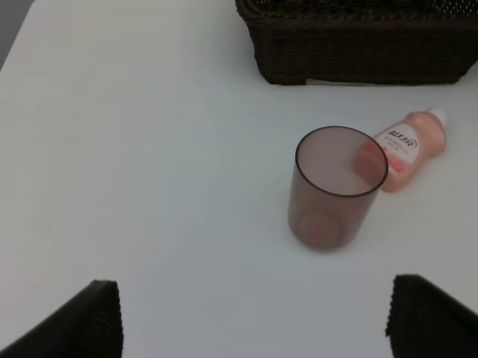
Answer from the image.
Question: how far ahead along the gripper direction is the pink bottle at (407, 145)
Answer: About 11.8 in.

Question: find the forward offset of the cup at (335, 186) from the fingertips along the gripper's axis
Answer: About 9.8 in.

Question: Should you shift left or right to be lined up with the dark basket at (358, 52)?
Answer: Right.

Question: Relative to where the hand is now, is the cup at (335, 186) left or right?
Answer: Right.

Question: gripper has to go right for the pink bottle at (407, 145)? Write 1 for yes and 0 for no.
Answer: 1

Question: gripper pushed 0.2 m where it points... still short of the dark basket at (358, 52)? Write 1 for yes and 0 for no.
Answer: 1

